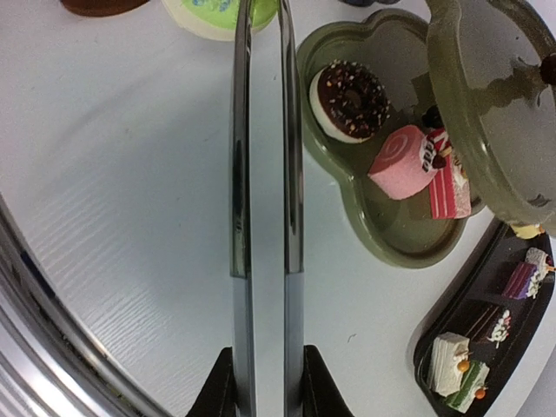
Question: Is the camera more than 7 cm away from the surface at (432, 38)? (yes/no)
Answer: Yes.

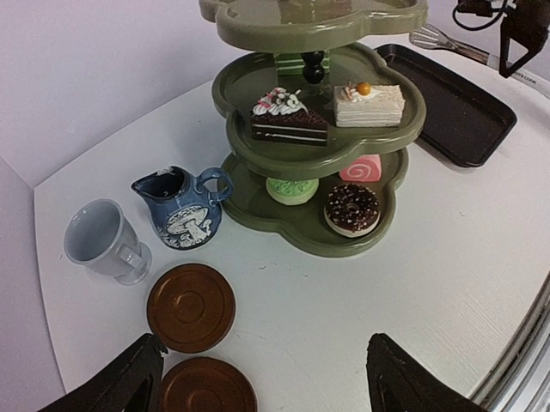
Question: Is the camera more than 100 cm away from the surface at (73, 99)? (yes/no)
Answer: No.

